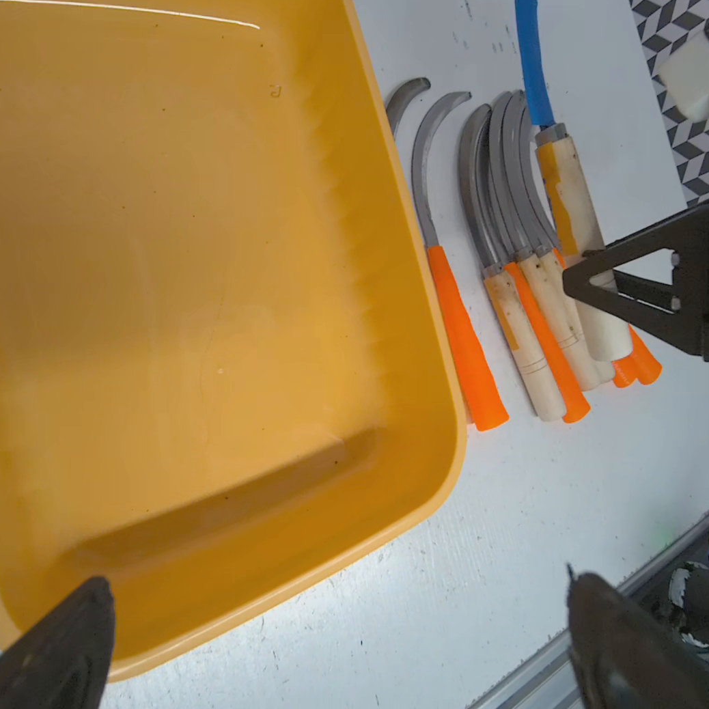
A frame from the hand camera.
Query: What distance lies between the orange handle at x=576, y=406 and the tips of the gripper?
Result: Approximately 38.3 cm
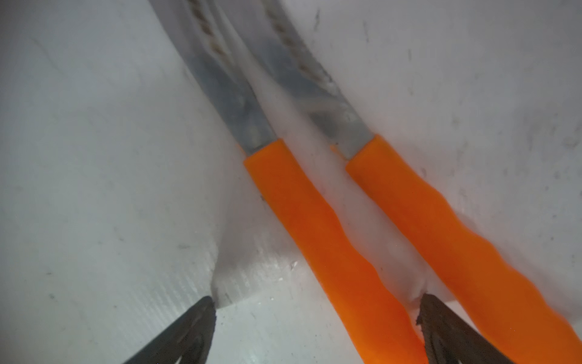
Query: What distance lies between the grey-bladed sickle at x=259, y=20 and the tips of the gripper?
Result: Approximately 10.4 cm
